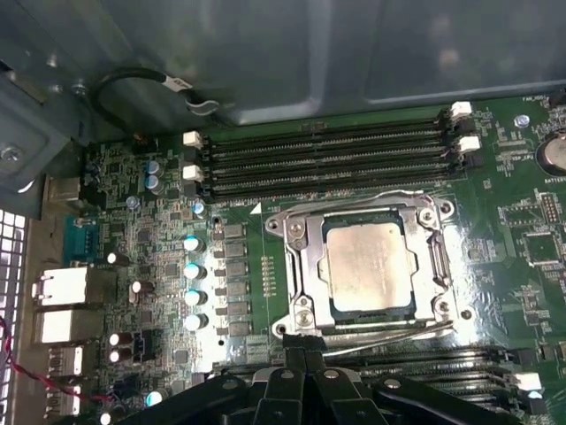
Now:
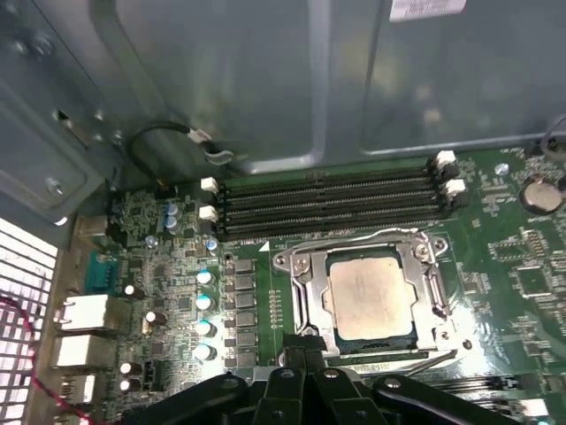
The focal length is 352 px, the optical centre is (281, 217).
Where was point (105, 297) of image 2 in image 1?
[84, 270]
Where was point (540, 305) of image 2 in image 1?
[546, 273]
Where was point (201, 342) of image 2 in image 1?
[191, 311]
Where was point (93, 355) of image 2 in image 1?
[77, 329]
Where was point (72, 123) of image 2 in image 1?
[17, 76]
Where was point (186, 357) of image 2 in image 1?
[176, 325]
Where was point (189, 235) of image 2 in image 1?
[174, 196]
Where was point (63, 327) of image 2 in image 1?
[43, 302]
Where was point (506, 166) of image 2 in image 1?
[526, 119]
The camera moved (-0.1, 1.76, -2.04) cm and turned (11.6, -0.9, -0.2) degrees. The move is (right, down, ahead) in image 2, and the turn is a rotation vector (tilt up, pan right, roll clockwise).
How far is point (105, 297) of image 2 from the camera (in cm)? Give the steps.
Match in image 1: (84, 270)
Lens distortion: small
With the camera's turn undone = (84, 270) rotated by (-11.6, 0.9, 0.2) degrees = (81, 345)
Shift in y = 345 - 297 = 48 px
Pixels from centre = 345 - 217 = 128 px
Depth = (focal length · move down - pixels from centre · move ahead) / shift = (352 · 1.76 - 128 · (-2.04)) / 48 = (619.52 - (-261.12)) / 48 = 880.64 / 48 = 18.3 cm
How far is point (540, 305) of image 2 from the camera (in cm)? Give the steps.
Match in image 1: (546, 273)
Lens distortion: small
With the camera's turn undone = (546, 273) rotated by (-11.6, 0.9, 0.2) degrees = (570, 352)
Shift in y = 352 - 305 = 47 px
Pixels from centre = 352 - 217 = 135 px
Depth = (focal length · move down - pixels from centre · move ahead) / shift = (352 · 1.76 - 135 · (-2.04)) / 47 = (619.52 - (-275.4)) / 47 = 894.92 / 47 = 19.0 cm
